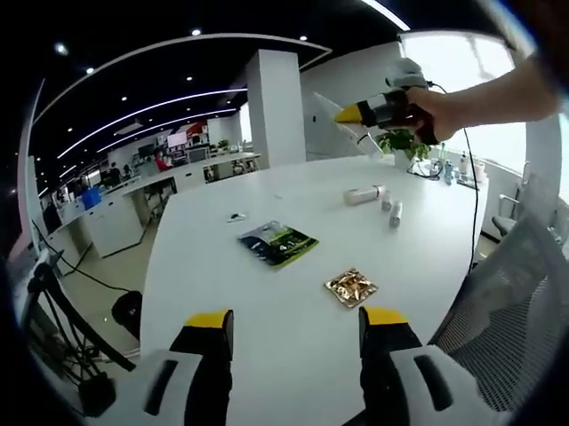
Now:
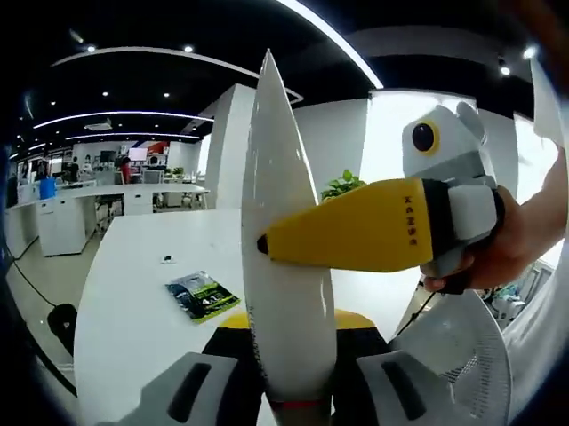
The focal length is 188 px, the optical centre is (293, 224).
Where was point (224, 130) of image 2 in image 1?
[260, 95]
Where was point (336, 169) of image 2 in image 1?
hidden
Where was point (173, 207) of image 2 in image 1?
[225, 177]
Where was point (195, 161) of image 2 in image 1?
[237, 131]
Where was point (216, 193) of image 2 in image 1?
[267, 155]
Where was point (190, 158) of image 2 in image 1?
[232, 130]
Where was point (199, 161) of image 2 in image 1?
[242, 131]
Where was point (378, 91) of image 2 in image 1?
[406, 34]
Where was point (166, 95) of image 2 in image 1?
[189, 79]
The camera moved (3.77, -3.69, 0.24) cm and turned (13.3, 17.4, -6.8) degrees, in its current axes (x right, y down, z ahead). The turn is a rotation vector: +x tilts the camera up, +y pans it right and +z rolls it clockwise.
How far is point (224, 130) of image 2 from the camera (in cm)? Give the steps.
In image 1: (260, 95)
Lens distortion: too large to triangulate
Depth ≈ 248.0 cm
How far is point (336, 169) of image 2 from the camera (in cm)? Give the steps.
In image 1: hidden, so can't triangulate
Depth ≈ 281.6 cm
